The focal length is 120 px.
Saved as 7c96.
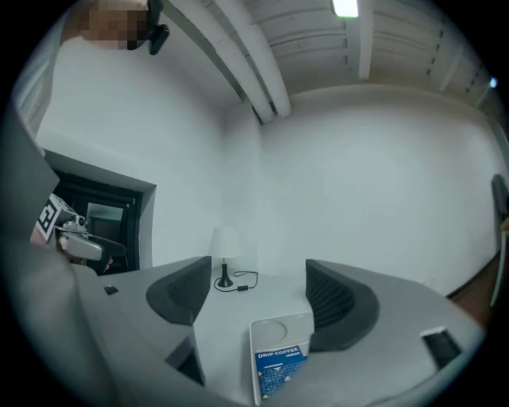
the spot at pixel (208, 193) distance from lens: 99.9 centimeters.
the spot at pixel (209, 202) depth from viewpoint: 100.2 centimeters.
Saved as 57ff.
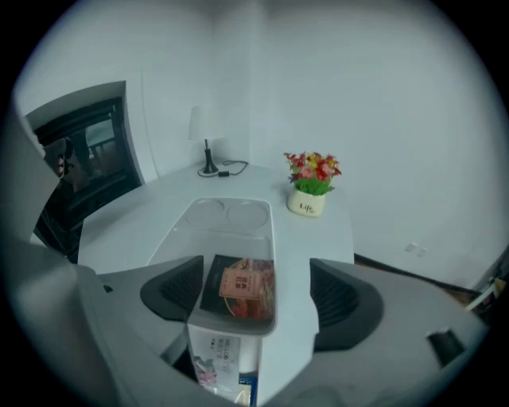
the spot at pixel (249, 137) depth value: 76.1 centimeters.
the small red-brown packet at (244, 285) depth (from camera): 13.2 centimeters.
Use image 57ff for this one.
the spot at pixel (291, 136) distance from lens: 80.4 centimeters.
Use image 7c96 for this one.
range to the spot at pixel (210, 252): 66.4 centimeters.
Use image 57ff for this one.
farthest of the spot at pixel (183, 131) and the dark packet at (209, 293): The spot at pixel (183, 131).
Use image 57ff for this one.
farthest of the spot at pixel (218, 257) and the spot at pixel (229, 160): The spot at pixel (229, 160).
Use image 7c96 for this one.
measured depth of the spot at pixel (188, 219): 79.0 centimeters.
